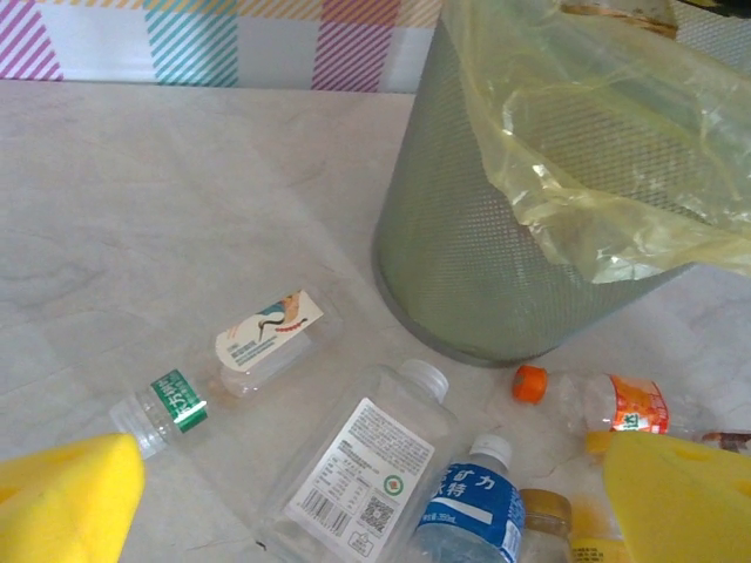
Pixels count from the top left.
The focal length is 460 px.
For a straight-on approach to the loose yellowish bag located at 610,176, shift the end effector 0.104 metres right and 0.027 metres up.
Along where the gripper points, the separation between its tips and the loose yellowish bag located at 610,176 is 0.129 metres.
